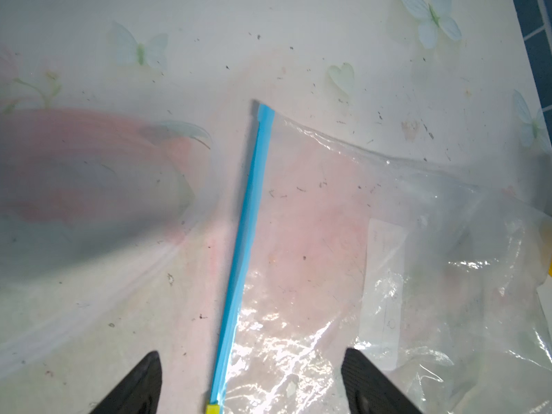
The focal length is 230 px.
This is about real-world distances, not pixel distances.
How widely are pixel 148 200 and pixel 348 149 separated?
199 millimetres

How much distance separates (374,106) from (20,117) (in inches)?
12.31

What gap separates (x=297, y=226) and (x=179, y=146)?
0.120m

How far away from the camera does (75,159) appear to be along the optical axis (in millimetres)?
151

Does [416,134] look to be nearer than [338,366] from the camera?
No

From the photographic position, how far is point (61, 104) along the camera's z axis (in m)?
0.153

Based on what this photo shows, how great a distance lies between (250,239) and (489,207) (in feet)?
1.108

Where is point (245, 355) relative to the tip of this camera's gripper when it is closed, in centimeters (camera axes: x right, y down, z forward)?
(-1.5, 5.6, 9.1)

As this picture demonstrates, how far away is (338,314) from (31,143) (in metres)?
0.274

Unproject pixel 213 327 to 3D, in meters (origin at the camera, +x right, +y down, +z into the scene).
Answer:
(-0.050, 0.089, 0.173)

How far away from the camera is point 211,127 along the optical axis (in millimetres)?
197

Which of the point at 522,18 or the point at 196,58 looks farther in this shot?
the point at 522,18

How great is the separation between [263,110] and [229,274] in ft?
0.463

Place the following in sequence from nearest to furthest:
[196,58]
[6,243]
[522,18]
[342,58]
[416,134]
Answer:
[6,243] < [196,58] < [342,58] < [416,134] < [522,18]

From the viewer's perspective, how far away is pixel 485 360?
300 mm

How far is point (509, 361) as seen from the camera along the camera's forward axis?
0.319 metres

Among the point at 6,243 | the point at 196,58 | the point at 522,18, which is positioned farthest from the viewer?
the point at 522,18

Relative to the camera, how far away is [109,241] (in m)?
0.152

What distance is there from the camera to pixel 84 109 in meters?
0.159

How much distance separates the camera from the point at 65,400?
12.8cm

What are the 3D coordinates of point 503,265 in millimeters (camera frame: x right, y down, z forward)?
(300, 75, 340)

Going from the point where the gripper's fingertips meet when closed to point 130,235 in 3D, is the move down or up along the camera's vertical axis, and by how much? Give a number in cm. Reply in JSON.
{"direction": "up", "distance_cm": 3.9}

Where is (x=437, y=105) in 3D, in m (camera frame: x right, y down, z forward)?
(0.200, -0.117, 0.326)

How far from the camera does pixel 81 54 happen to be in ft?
0.537

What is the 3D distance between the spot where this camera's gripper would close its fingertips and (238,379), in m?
0.114

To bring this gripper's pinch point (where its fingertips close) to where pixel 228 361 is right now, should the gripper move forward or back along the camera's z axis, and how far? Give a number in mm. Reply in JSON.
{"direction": "forward", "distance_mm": 85}

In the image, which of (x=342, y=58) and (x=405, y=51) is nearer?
(x=342, y=58)
